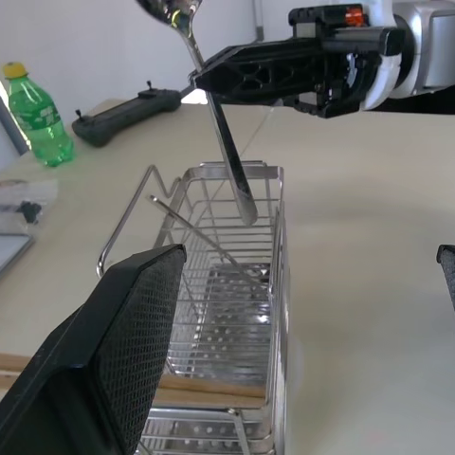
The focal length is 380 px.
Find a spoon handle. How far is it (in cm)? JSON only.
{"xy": [227, 142], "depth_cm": 22.5}
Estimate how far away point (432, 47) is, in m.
0.232
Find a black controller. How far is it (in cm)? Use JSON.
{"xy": [131, 104], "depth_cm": 73.3}
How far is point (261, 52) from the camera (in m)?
0.199
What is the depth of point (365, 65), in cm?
21.7
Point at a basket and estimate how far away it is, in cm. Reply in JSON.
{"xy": [223, 295], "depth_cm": 36.3}
